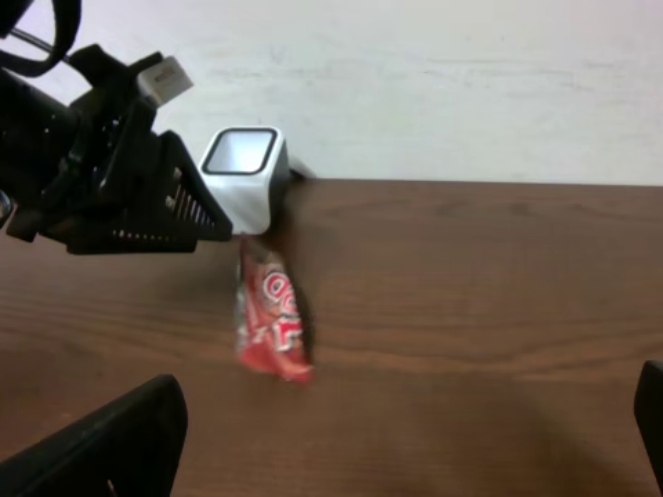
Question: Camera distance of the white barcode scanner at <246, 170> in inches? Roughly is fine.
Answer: 19in.

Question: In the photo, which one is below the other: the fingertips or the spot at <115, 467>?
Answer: The spot at <115, 467>.

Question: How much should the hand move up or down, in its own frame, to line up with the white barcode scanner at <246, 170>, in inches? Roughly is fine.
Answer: Down: 2in.

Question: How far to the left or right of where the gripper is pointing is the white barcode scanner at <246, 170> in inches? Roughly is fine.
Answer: Left: 7in.

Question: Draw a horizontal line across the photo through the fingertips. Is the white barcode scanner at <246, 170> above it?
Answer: Yes.

